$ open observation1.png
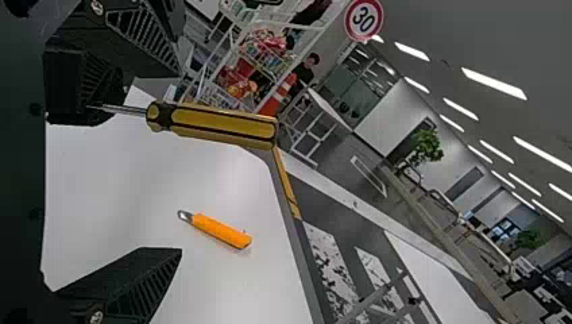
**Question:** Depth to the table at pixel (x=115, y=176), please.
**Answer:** approx. 50 cm

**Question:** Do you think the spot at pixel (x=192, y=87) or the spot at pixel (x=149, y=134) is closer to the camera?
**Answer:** the spot at pixel (x=149, y=134)

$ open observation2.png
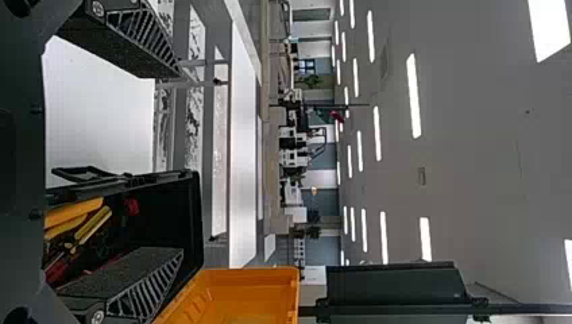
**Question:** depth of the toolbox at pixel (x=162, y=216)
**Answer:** approx. 51 cm

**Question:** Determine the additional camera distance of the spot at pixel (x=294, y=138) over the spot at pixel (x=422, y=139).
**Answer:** approx. 500 cm

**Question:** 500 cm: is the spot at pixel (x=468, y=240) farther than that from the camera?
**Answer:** no

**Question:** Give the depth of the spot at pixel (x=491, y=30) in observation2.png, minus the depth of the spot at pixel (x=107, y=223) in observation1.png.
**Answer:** 214 cm

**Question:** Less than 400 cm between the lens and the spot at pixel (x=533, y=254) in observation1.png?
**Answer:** no

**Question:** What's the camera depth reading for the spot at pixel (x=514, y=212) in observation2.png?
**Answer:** approx. 231 cm

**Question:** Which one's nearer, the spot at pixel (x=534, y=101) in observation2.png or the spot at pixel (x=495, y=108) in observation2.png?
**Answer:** the spot at pixel (x=534, y=101) in observation2.png

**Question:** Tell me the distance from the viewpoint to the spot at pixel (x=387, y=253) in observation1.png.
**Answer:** approx. 342 cm

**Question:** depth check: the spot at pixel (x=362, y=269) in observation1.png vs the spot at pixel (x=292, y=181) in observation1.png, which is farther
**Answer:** the spot at pixel (x=292, y=181) in observation1.png

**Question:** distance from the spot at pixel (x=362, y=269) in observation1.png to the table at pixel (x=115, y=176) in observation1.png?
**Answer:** approx. 253 cm

